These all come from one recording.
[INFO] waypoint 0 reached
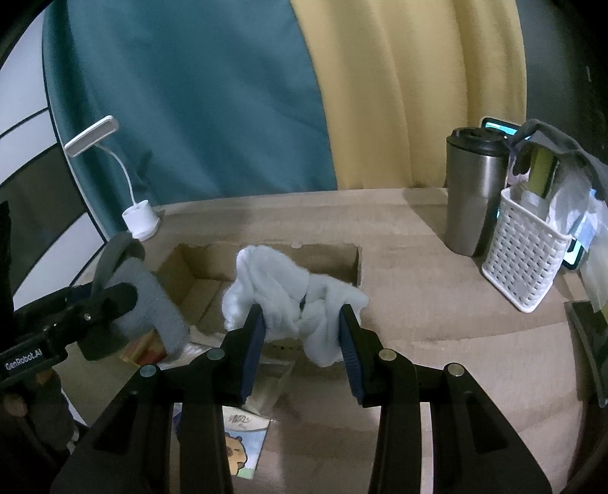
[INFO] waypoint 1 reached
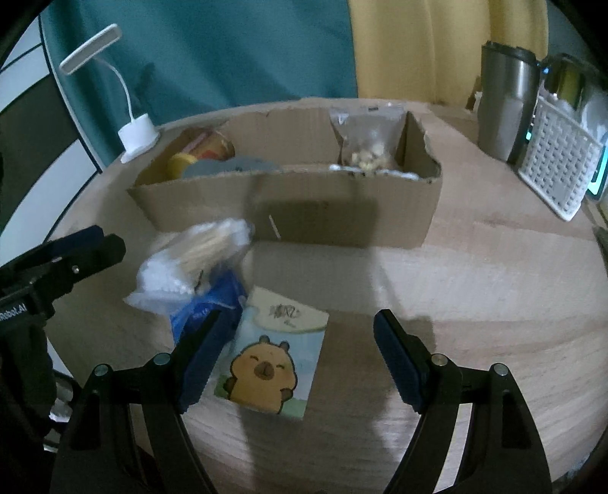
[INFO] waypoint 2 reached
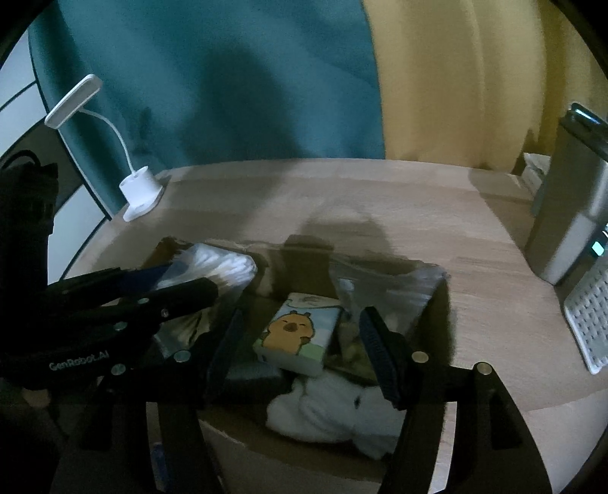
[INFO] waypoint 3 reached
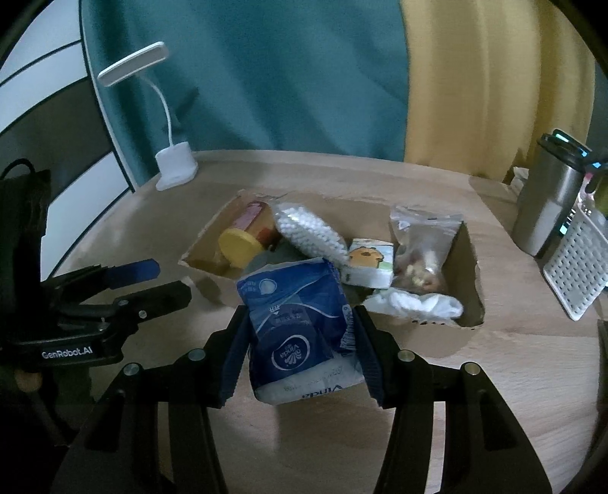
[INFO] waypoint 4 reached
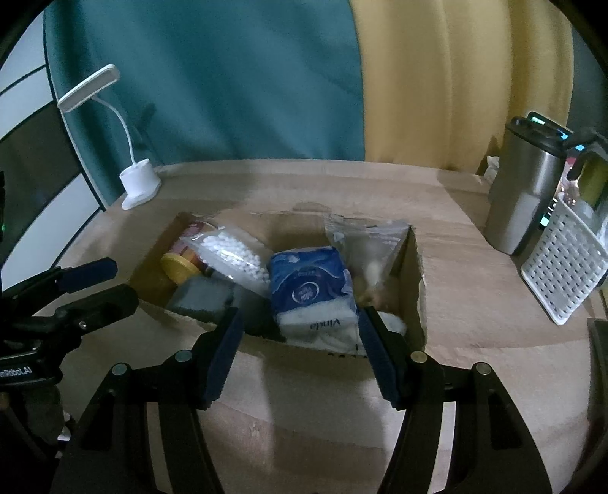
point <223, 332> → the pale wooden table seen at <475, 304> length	23.7 cm
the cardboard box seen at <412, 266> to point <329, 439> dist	15.4 cm
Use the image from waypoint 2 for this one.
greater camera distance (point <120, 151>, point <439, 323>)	Point <120, 151>
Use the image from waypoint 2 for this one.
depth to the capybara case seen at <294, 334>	14.8 cm
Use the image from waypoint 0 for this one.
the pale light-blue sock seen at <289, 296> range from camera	12.3 cm
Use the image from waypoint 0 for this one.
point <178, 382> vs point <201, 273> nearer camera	Point <178, 382>
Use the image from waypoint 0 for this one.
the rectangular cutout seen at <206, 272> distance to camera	32.9 cm
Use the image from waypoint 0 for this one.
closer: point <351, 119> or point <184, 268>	Point <184, 268>
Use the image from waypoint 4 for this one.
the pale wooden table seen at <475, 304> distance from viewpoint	18.8 cm
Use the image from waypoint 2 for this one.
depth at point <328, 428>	10.7 cm
